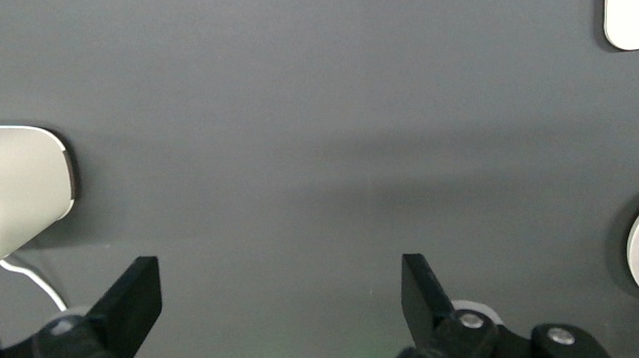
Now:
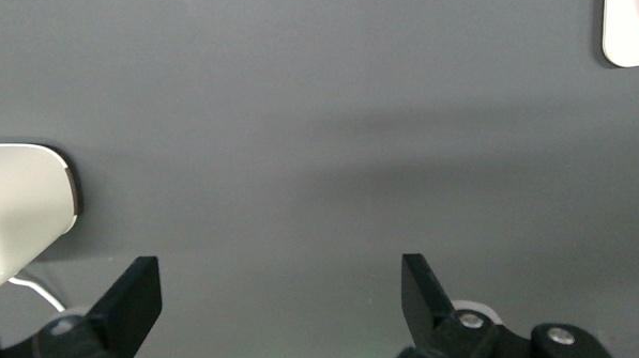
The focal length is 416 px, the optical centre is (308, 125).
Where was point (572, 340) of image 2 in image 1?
on the gripper
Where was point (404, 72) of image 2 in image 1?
[405, 55]
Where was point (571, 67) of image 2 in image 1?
[572, 51]
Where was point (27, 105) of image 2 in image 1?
[25, 87]
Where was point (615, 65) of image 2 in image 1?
[618, 49]
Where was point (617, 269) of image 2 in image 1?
[621, 259]
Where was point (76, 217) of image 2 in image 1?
[73, 202]
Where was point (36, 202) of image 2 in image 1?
[33, 182]
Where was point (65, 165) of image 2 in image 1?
[63, 147]
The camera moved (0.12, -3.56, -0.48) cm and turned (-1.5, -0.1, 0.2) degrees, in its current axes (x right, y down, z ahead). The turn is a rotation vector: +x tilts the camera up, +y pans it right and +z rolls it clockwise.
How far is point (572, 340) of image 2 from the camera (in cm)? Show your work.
In image 1: it moves with the camera, so can't triangulate
Depth by eye ≈ 9.4 cm
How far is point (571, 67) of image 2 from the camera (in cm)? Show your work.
In image 1: (572, 51)
Lens distortion: small
Without the rotation = (572, 51) rotated by (1.5, 0.1, -0.2) degrees = (574, 39)
Disparity in y = 39 − 67 = -28 px
Pixels from centre = 39 − 125 = -86 px
Depth = (focal length × move down − pixels from centre × move ahead) ÷ disparity = (416 × (-3.56) − (-86) × (-0.48)) ÷ (-28) = (-1480.96 − 41.28) ÷ (-28) = -1522.24 ÷ (-28) = 54.4 cm
